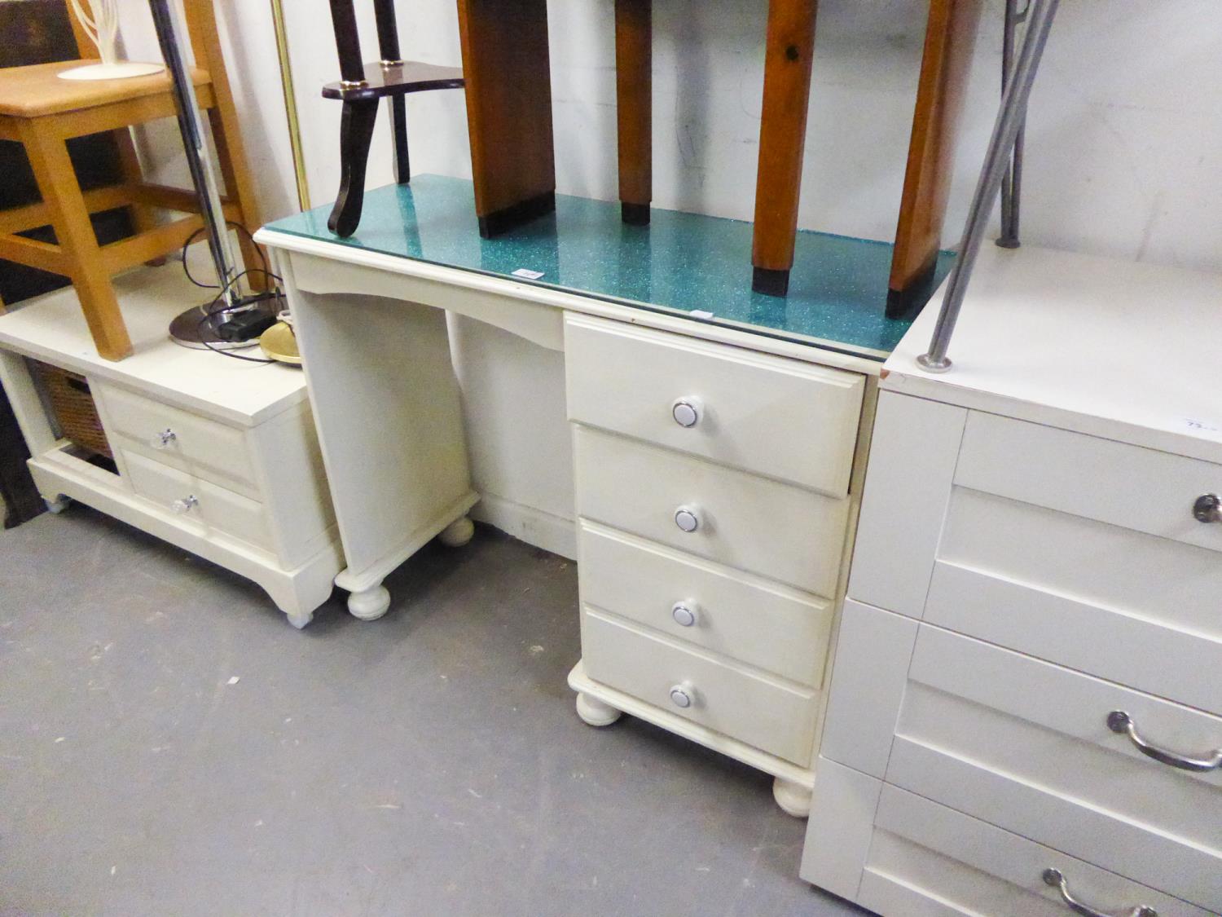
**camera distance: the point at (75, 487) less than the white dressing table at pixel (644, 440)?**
No.

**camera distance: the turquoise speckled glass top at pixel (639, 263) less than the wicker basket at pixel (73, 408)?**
Yes.

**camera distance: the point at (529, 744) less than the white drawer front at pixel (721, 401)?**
No.

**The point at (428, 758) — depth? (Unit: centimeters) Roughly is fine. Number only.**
188

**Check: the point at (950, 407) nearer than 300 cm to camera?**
Yes.

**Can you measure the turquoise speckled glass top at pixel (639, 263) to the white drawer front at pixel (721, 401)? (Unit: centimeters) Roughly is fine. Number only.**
29

